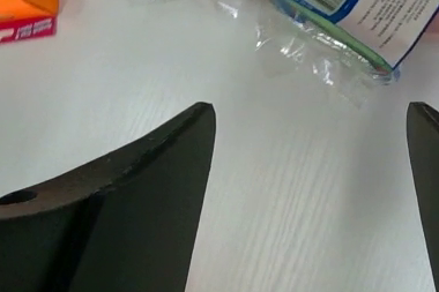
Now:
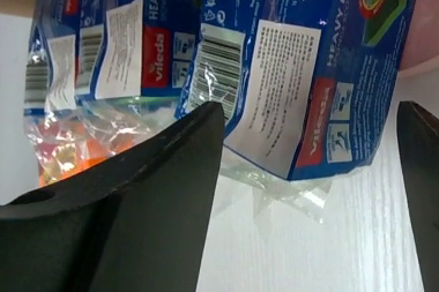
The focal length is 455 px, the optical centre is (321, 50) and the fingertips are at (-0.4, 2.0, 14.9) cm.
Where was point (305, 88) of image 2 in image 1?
[426, 16]
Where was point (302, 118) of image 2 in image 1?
[416, 34]
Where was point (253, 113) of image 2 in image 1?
[364, 14]
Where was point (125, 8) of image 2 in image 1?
out of view
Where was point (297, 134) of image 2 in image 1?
[408, 43]
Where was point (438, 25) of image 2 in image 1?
out of view
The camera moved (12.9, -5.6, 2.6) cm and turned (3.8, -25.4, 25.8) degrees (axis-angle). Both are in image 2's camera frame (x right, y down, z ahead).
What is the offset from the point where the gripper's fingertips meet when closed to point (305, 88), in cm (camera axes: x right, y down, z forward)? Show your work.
Match in image 1: (426, 16)
Lens distortion: small
With the camera's turn undone = (426, 16) rotated by (-3.8, 25.4, -25.8) degrees = (644, -62)
Disparity in x = 644 - 305 = 339 px
Pixels from centre = 644 - 321 = 323 px
Depth = (focal length × move right - pixels from centre × move ahead) / disparity = (455 × 12.9 - 323 × 2.6) / 339 = (5869.5 - 839.8) / 339 = 5029.7 / 339 = 14.8 cm
Right of the camera = (x - centre x) × depth / focal length = (305 - 321) × 14.8 / 455 = -0.5 cm
Down from the camera = (y - centre y) × depth / focal length = (88 - 50) × 14.8 / 455 = 1.2 cm
Offset = (right, down, depth) - fingertips = (-0.5, 1.2, 14.8) - (-0.4, 2.0, 14.9) = (-0.1, -0.8, -0.1) cm
Is that point where the fingertips would close? maybe
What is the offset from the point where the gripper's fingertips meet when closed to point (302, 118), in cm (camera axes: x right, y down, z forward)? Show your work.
Match in image 1: (416, 34)
Lens distortion: small
With the camera's turn undone = (416, 34) rotated by (-3.8, 25.4, -25.8) degrees = (642, -37)
Disparity in x = 642 - 302 = 340 px
Pixels from centre = 642 - 321 = 321 px
Depth = (focal length × move right - pixels from centre × move ahead) / disparity = (455 × 12.9 - 321 × 2.6) / 340 = (5869.5 - 834.6) / 340 = 5034.9 / 340 = 14.8 cm
Right of the camera = (x - centre x) × depth / focal length = (302 - 321) × 14.8 / 455 = -0.6 cm
Down from the camera = (y - centre y) × depth / focal length = (118 - 50) × 14.8 / 455 = 2.2 cm
Offset = (right, down, depth) - fingertips = (-0.6, 2.2, 14.8) - (-0.4, 2.0, 14.9) = (-0.2, 0.2, -0.1) cm
Is that point where the fingertips would close? yes
